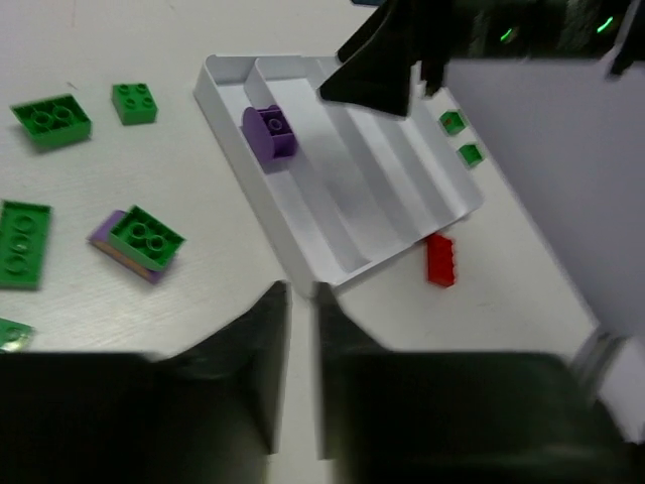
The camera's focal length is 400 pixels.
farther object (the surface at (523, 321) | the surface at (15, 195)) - the surface at (523, 321)
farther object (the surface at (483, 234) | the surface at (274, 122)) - the surface at (483, 234)
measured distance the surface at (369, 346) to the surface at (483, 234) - 55.7 cm
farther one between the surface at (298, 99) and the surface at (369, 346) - the surface at (298, 99)
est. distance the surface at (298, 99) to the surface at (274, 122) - 10.5 cm
